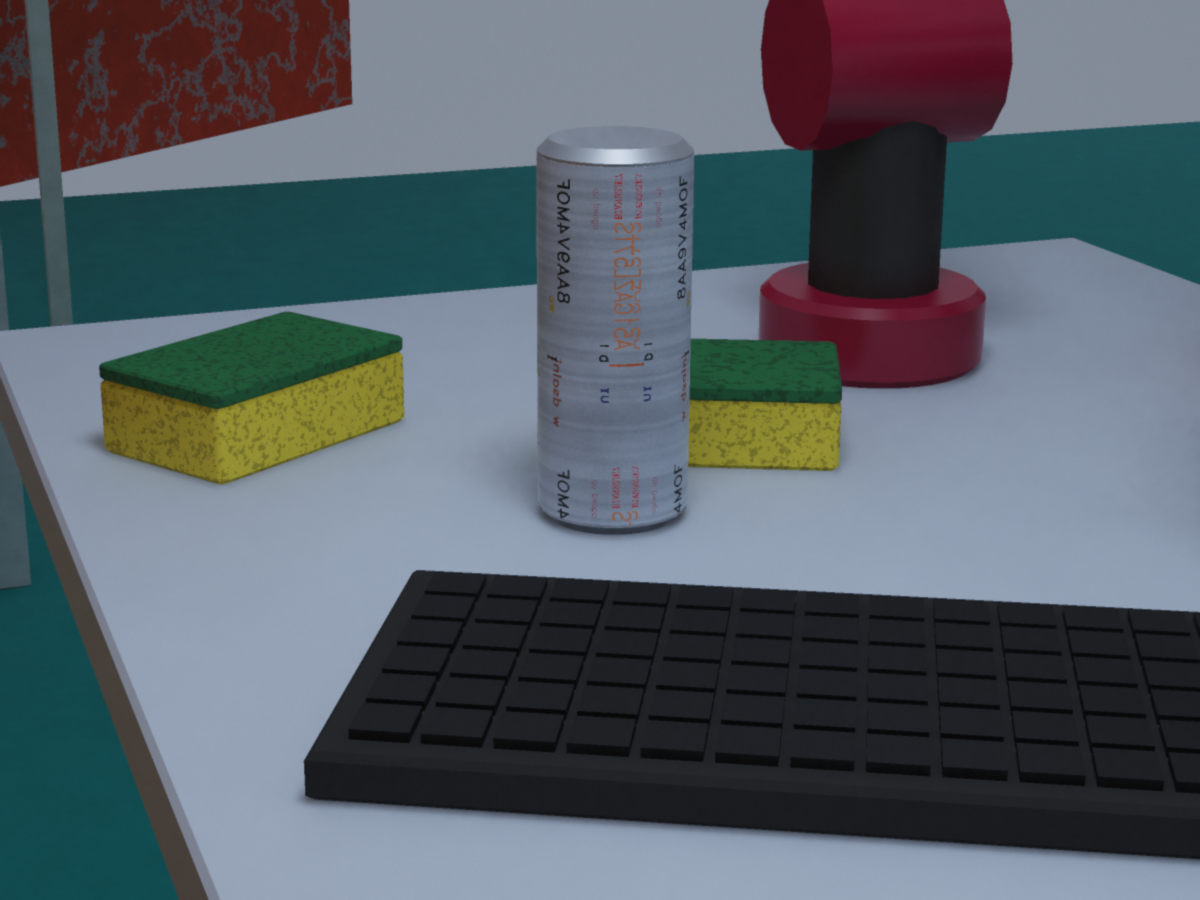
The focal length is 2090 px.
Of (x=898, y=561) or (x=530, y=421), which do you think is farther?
(x=530, y=421)

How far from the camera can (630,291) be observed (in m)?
0.69

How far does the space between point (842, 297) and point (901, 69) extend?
0.334 ft

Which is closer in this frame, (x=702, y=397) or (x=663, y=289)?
(x=663, y=289)

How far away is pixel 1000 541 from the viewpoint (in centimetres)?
72.0

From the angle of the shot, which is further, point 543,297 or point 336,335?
point 336,335

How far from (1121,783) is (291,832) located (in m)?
0.21

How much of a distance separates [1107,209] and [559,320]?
4.37 metres

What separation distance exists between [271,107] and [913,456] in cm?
530.9

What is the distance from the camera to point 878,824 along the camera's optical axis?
1.706ft

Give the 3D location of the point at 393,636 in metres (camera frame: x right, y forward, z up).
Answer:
(-0.060, 0.605, -0.054)

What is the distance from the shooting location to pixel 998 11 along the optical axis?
87.0 centimetres

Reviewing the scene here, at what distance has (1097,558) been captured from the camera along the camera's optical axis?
2.314ft

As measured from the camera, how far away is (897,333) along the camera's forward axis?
0.88 metres

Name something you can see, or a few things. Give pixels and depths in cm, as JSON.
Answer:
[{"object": "can", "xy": [613, 326], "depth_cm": 69.6}]

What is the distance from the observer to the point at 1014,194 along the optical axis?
5031mm

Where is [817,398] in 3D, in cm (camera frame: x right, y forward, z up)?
(8.1, 77.9, 1.9)

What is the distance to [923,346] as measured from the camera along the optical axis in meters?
0.89
